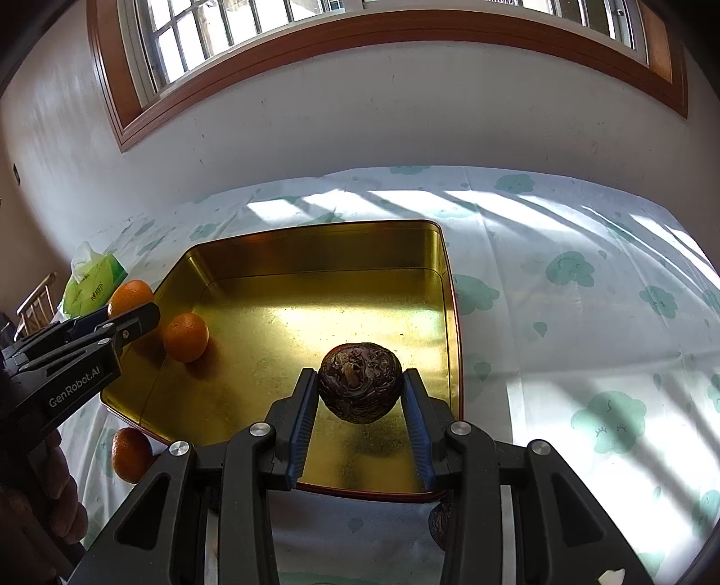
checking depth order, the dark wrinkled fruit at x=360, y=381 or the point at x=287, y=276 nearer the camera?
It's the dark wrinkled fruit at x=360, y=381.

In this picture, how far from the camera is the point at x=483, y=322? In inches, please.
About 7.1 in.

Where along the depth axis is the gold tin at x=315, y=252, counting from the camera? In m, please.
Close to 0.229 m.

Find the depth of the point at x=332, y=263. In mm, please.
The depth is 235 mm.

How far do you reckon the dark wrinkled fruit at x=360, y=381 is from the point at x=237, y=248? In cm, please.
I get 18.9 cm.

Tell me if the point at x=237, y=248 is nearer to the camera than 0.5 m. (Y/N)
Y

